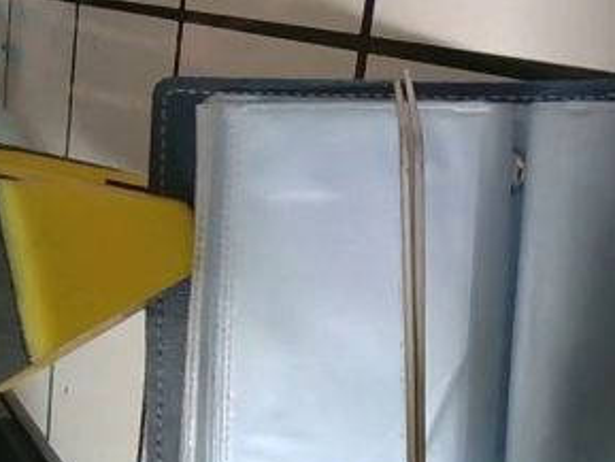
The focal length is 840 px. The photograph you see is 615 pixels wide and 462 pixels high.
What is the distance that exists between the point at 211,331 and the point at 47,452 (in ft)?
0.855

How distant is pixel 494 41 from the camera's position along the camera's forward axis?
16.1 centimetres

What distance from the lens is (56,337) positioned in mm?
166

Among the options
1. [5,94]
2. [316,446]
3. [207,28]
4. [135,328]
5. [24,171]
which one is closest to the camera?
[316,446]

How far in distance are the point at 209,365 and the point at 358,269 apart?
4.4cm

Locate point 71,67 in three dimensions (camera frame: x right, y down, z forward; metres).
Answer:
(-0.098, -0.069, 0.365)

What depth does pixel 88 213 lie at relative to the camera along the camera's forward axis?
17.0 centimetres

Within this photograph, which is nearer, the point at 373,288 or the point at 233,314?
the point at 373,288

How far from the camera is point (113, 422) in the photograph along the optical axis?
33.2cm

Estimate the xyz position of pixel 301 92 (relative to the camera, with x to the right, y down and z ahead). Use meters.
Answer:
(-0.001, -0.026, 0.160)

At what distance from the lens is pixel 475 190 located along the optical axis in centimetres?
14.6

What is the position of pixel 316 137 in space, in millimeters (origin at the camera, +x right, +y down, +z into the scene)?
(2, -17, 153)

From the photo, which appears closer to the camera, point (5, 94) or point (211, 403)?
point (211, 403)

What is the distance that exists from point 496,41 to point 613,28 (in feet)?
0.090

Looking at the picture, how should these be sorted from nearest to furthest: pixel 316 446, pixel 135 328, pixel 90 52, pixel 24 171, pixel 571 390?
pixel 571 390
pixel 316 446
pixel 24 171
pixel 135 328
pixel 90 52

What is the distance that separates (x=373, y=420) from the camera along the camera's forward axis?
0.149m

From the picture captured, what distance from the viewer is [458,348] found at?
0.483 feet

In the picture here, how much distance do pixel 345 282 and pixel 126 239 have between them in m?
0.049

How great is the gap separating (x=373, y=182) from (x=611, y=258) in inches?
1.65

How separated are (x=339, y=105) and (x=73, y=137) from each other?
0.239 m

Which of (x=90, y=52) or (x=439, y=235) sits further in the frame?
(x=90, y=52)

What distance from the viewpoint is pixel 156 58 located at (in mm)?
293

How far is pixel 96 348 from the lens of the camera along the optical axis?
1.135 ft
